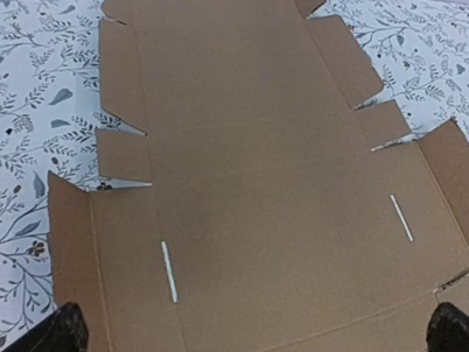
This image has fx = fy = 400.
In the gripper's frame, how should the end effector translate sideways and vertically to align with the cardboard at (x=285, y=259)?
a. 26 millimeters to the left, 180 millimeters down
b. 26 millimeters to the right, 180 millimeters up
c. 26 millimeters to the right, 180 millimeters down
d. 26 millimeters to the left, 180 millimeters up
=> c.
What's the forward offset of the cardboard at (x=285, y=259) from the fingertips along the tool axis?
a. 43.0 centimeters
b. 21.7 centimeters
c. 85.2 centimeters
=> b.
